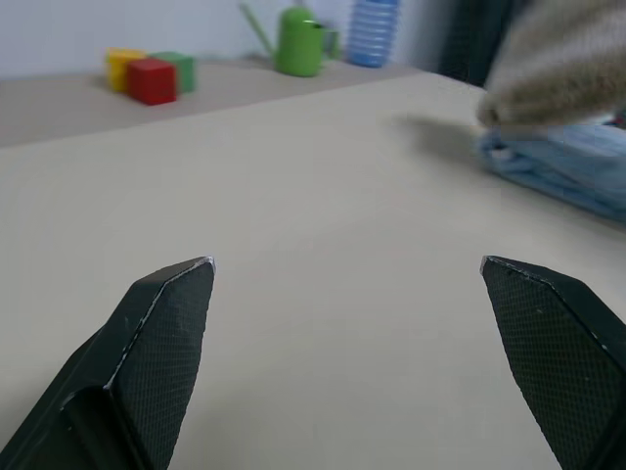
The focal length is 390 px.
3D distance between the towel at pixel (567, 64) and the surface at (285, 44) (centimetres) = 37.8
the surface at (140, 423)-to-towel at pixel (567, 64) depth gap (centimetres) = 23.2
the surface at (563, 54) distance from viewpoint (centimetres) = 29.6
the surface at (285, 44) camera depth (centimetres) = 55.2
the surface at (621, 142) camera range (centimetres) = 31.5
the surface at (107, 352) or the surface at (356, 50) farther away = surface at (356, 50)
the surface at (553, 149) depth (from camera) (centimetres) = 33.2
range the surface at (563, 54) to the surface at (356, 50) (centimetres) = 45.8
